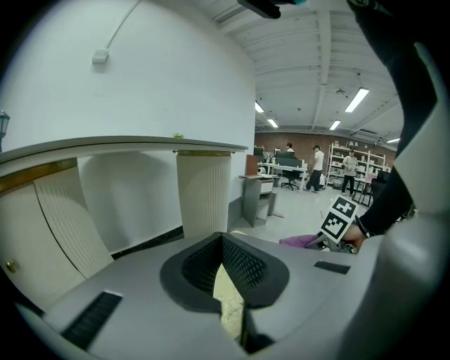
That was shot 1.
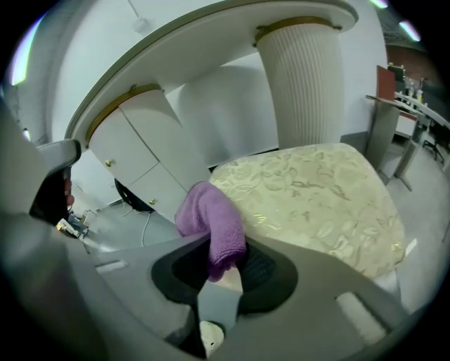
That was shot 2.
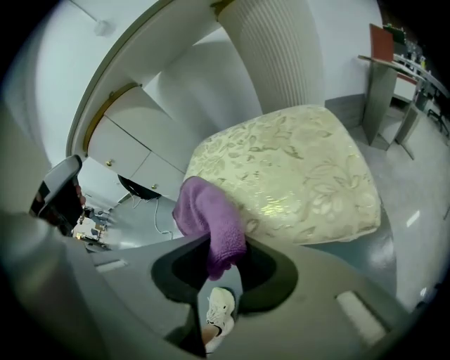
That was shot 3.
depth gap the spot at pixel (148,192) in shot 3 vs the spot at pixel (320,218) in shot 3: 99.1 centimeters
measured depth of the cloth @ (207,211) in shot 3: 10.9 centimeters
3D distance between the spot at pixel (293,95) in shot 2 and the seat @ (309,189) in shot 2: 30.3 centimeters
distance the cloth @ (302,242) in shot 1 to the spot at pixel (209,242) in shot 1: 36.0 centimeters
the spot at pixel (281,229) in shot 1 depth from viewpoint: 135.7 centimeters
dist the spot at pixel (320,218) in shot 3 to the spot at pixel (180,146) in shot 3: 54.5 centimeters
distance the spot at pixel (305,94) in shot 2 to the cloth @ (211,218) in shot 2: 38.5 centimeters
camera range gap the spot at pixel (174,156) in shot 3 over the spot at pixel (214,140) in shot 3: 20.5 centimeters
